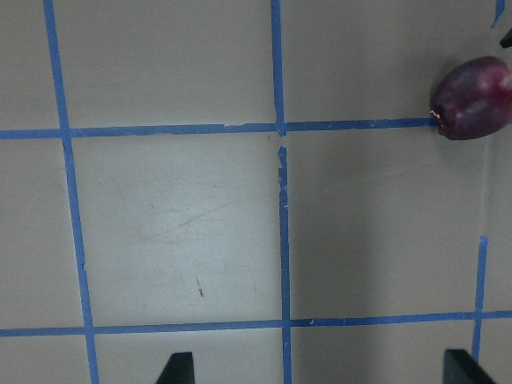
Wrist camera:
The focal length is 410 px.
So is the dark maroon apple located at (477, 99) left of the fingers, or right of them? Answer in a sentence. I'd say right.
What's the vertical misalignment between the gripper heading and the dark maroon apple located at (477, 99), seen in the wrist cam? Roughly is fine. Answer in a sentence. Nudge it 14 cm up.
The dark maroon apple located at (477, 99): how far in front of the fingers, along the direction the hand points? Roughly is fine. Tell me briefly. The dark maroon apple located at (477, 99): 26 cm.
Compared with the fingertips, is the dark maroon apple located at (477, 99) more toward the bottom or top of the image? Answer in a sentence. The dark maroon apple located at (477, 99) is nearer the top of the image than the fingertips.
